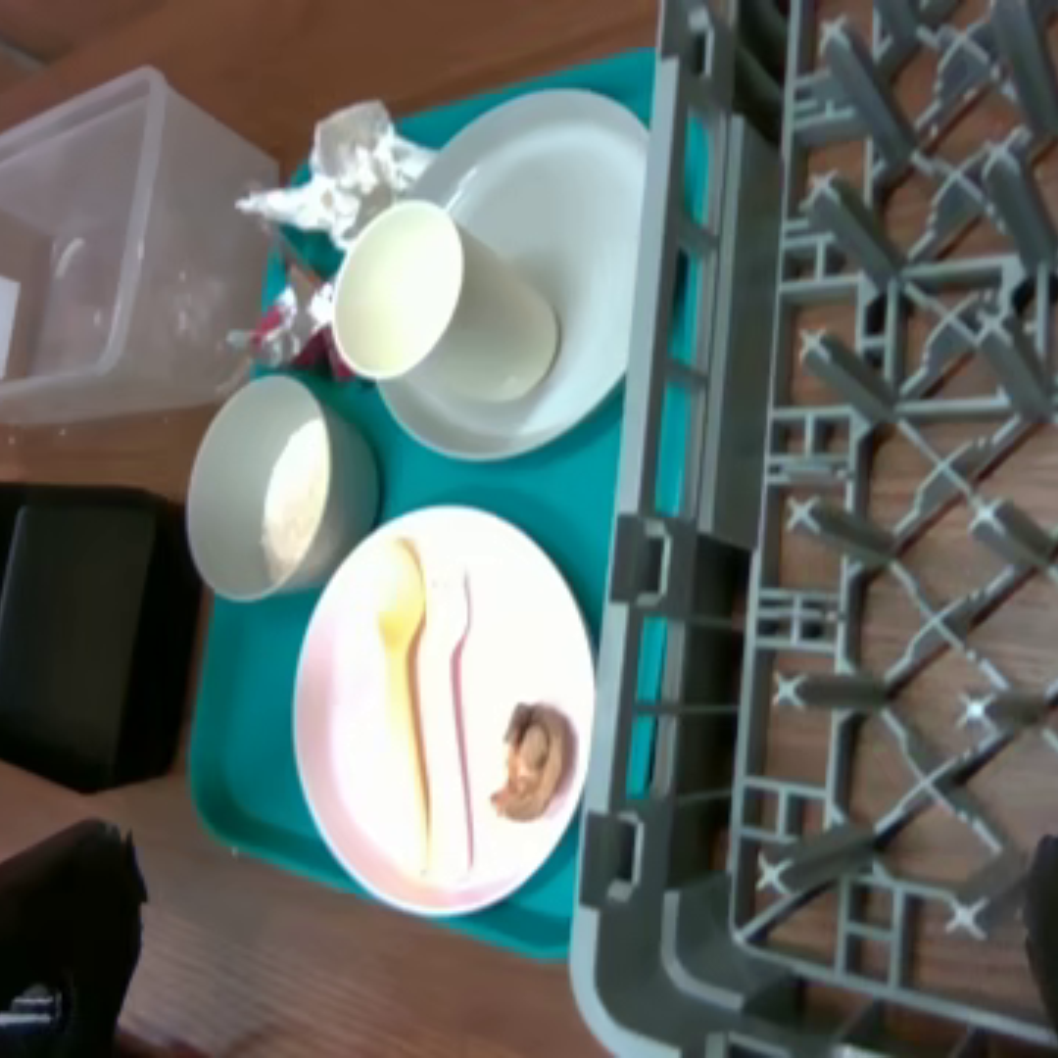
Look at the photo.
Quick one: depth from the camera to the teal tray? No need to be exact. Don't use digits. Forty-five centimetres
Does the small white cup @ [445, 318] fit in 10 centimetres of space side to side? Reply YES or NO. YES
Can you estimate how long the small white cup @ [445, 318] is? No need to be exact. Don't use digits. Ten centimetres
